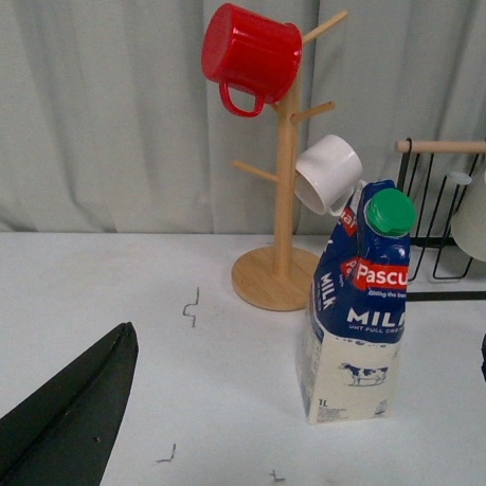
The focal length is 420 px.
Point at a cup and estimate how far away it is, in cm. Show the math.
Location: (328, 167)
Endpoints: (307, 206), (344, 141)
Apparent size = sqrt((344 - 307)**2 + (206 - 141)**2) = 75 px
True size ~ 8.9 cm
Depth = focal length * true size / apparent size = 420 * 8.9 / 75 = 49.8 cm
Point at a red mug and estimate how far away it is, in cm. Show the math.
Location: (250, 51)
Endpoints: (232, 112), (263, 17)
Apparent size = sqrt((263 - 232)**2 + (112 - 17)**2) = 100 px
True size ~ 8.2 cm
Depth = focal length * true size / apparent size = 420 * 8.2 / 100 = 34.4 cm
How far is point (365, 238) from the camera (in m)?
0.274
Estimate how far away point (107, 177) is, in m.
0.557
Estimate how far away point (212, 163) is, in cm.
54.4
